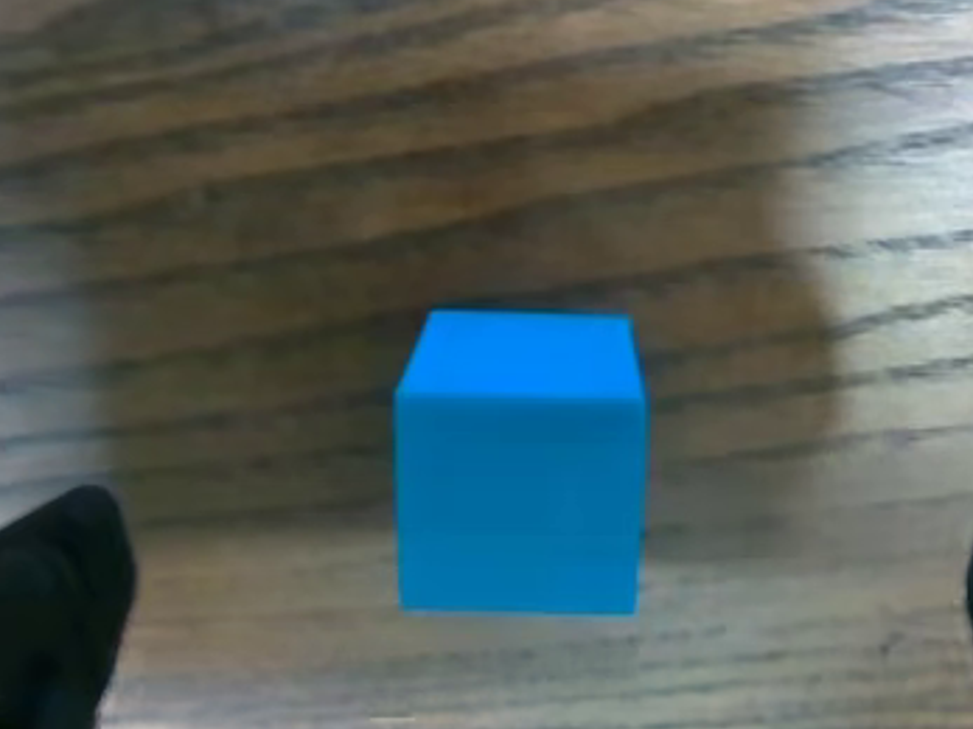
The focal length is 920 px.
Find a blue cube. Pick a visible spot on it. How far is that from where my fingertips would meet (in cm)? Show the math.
Where the fingertips would meet: at (547, 544), depth ~ 9.9 cm
Blue cube: at (517, 461), depth ~ 9.4 cm
Ahead = object depth - fingertip depth = 9.4 - 9.9 = -0.5 cm
Right of the fingertips ~ -0.3 cm
Down from the fingertips ~ -1.0 cm
Straight-line distance = sqrt(ahead**2 + right**2 + down**2) = sqrt((-0.5)**2 + (-0.3)**2 + (-1.0)**2) = 1.2 cm
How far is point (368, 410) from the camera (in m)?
0.119
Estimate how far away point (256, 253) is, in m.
0.114
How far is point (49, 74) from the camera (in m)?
0.109
